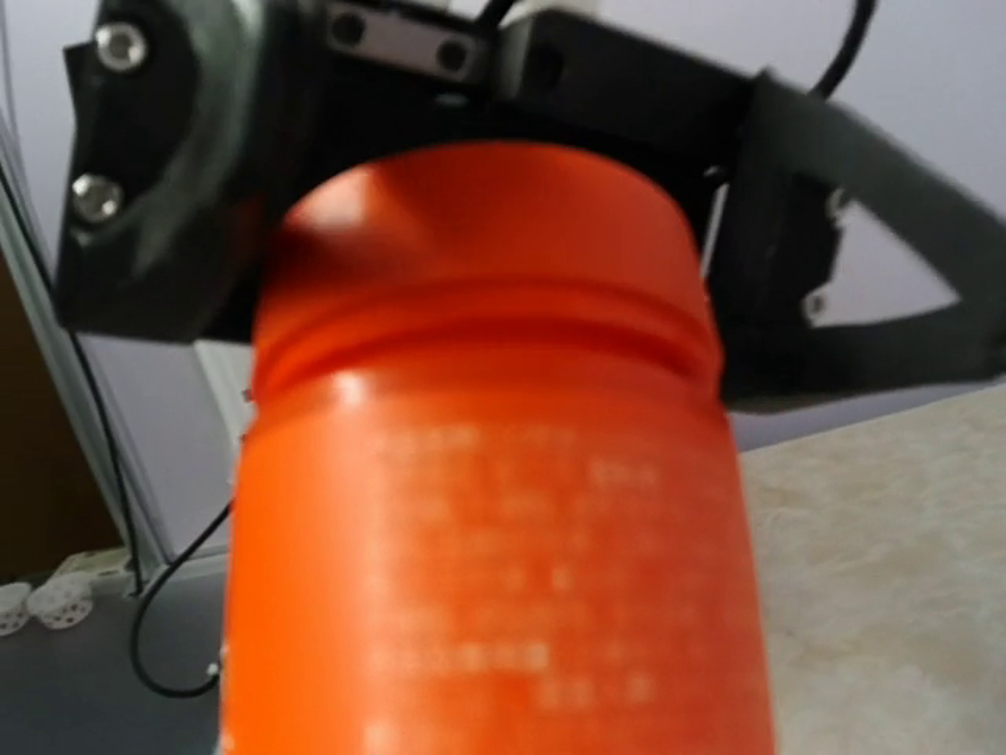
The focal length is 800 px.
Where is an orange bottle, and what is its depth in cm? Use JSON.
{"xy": [494, 549], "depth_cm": 5.5}
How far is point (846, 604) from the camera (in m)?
0.487
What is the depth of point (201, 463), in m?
0.761
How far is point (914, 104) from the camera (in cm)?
67.0
